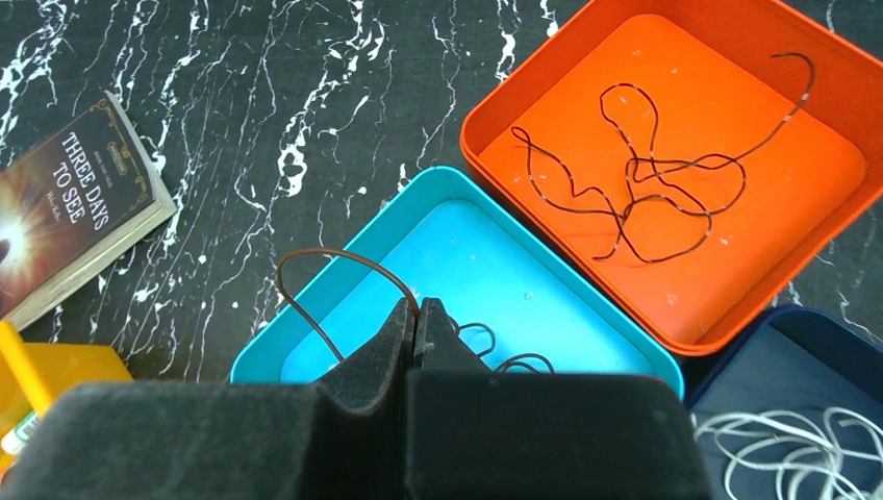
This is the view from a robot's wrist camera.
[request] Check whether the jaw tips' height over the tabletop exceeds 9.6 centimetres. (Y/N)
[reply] Y.
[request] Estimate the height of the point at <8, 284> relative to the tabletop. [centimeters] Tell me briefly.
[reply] The point at <8, 284> is 1.5 centimetres above the tabletop.
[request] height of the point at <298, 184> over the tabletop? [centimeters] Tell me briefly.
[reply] Measured up from the tabletop, the point at <298, 184> is at 0.0 centimetres.
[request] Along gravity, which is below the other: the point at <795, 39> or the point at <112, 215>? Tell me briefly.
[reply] The one that's lower is the point at <112, 215>.
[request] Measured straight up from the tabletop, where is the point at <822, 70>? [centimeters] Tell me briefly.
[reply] Relative to the tabletop, the height of the point at <822, 70> is 3.7 centimetres.
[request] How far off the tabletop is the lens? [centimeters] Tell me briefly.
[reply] The lens's height over the tabletop is 29.6 centimetres.
